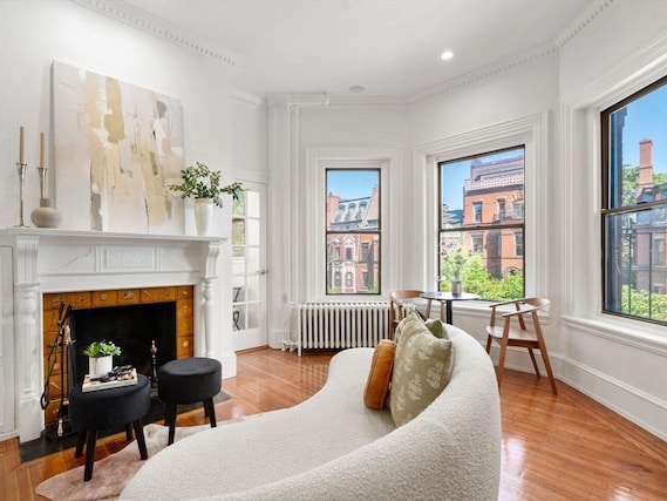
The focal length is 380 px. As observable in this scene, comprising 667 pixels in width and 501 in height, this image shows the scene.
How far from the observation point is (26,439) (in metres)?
2.34

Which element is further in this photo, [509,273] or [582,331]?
[509,273]

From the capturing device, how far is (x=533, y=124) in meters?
3.80

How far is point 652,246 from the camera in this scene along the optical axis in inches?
112

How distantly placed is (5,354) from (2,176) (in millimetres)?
1165

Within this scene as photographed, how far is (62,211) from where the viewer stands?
8.57 feet

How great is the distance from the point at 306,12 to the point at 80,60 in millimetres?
1785

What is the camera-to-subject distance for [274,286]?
472 cm

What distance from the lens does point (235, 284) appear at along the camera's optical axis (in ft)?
14.7

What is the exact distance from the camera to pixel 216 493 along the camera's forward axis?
111 cm

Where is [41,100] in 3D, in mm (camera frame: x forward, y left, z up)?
(2580, 2047, 1051)

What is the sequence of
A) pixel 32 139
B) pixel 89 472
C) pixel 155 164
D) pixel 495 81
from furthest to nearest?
pixel 495 81, pixel 155 164, pixel 32 139, pixel 89 472

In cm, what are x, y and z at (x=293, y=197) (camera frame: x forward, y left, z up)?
(469, 50, 66)

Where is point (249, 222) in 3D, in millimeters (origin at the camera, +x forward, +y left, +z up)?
(4608, 1041, 345)

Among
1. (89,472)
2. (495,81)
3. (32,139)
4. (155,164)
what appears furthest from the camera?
(495,81)

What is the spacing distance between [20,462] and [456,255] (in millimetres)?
4215

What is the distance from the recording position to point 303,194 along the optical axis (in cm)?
472

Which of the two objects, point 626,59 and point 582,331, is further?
point 582,331

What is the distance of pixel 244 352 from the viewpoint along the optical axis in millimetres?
4482

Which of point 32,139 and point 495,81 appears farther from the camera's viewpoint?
point 495,81

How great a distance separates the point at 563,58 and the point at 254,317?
4.19 m

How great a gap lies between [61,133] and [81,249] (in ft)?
2.74

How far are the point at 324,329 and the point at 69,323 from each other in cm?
262
